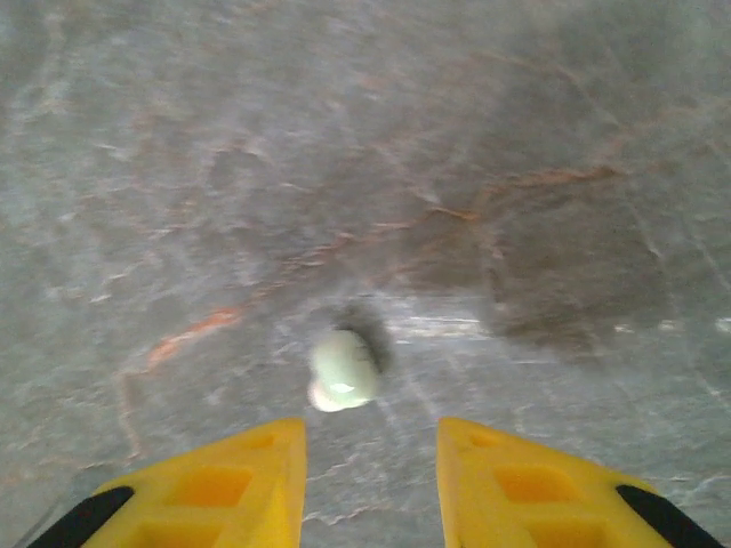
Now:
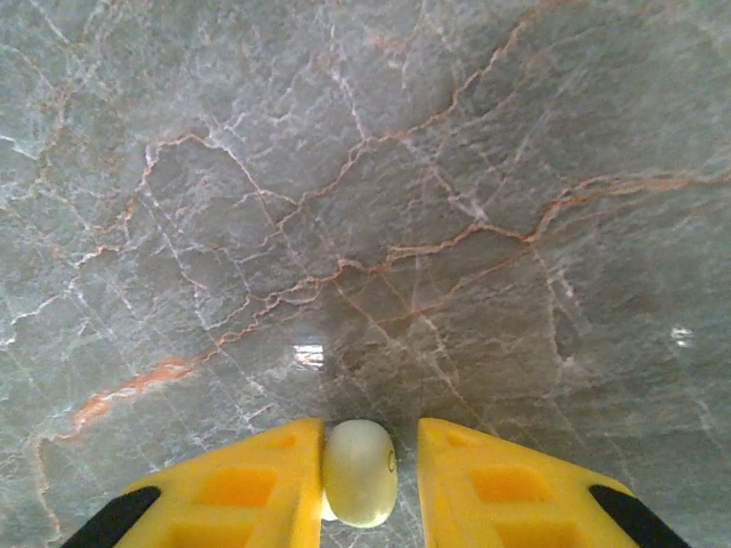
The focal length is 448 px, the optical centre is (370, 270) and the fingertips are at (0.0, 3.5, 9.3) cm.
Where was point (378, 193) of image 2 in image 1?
[364, 185]
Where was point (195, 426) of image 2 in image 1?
[240, 361]
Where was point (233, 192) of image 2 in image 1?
[265, 185]
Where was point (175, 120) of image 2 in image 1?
[225, 134]
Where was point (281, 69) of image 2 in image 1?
[298, 99]
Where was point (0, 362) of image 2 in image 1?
[97, 313]
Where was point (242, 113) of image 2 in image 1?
[272, 130]
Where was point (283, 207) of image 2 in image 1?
[300, 195]
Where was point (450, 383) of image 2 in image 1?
[421, 323]
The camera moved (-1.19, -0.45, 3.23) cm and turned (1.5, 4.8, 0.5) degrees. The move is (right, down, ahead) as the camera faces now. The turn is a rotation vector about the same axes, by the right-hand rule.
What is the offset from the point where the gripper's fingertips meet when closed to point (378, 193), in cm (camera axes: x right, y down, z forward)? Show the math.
In image 1: (364, 185)
Lens distortion: small
With the camera's turn undone = (364, 185) rotated by (-1.5, -4.8, -0.5) degrees = (326, 197)
Shift in x = 326 - 378 = -52 px
Pixels from centre = 326 - 370 = -44 px
Depth = (focal length * move right - pixels from centre * move ahead) / shift = (448 * (-1.19) - (-44) * 3.23) / (-52) = (-533.12 - (-142.12)) / (-52) = -391 / (-52) = 7.5 cm
Right of the camera = (x - centre x) * depth / focal length = (378 - 370) * 7.5 / 448 = 0.1 cm
Down from the camera = (y - centre y) * depth / focal length = (193 - 270) * 7.5 / 448 = -1.3 cm
From the fingertips = (right, down, depth) - fingertips = (0.1, -1.3, 7.5) - (0.0, 3.5, 9.3) = (0.1, -4.8, -1.8) cm
Between the fingers? no
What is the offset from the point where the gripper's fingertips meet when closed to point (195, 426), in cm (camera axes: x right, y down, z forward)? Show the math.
In image 1: (240, 361)
Lens distortion: small
With the camera's turn undone = (240, 361) rotated by (-1.5, -4.8, -0.5) degrees = (198, 377)
Shift in y = 377 - 426 = -49 px
Pixels from centre = 377 - 270 = 107 px
Depth = (focal length * move down - pixels from centre * move ahead) / shift = (448 * (-0.45) - 107 * 3.23) / (-49) = (-201.6 - 345.61) / (-49) = -547.21 / (-49) = 11.2 cm
Right of the camera = (x - centre x) * depth / focal length = (195 - 370) * 11.2 / 448 = -4.4 cm
Down from the camera = (y - centre y) * depth / focal length = (426 - 270) * 11.2 / 448 = 3.9 cm
From the fingertips = (right, down, depth) - fingertips = (-4.4, 3.9, 11.2) - (0.0, 3.5, 9.3) = (-4.4, 0.4, 1.9) cm
Between the fingers? maybe
